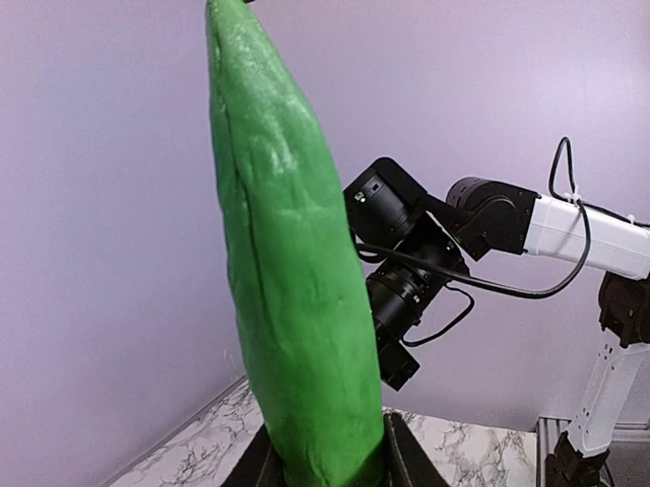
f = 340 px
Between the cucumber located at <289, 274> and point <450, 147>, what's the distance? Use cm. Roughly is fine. Around 59 centimeters.
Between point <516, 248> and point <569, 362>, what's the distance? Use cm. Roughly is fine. Around 49 centimeters.
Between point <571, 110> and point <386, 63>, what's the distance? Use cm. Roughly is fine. Around 35 centimeters.
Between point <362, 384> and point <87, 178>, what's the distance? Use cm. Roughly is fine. Around 59 centimeters.
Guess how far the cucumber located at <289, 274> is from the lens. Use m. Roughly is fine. Depth: 0.06 meters.
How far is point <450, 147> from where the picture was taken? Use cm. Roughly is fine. Maybe 57 centimeters.
